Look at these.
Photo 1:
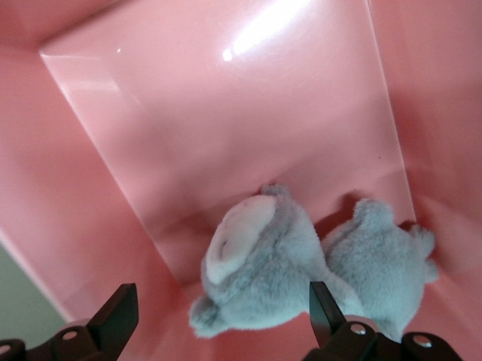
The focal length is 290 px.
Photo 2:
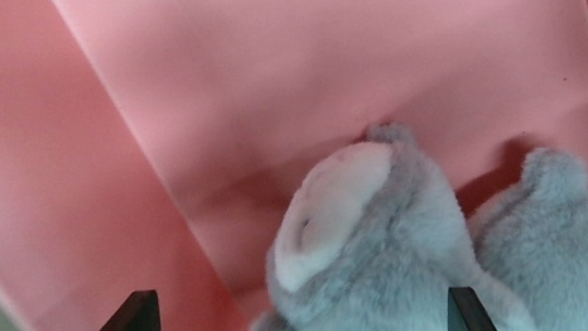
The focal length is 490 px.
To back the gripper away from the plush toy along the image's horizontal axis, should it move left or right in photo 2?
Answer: left
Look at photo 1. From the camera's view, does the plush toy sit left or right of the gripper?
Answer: right
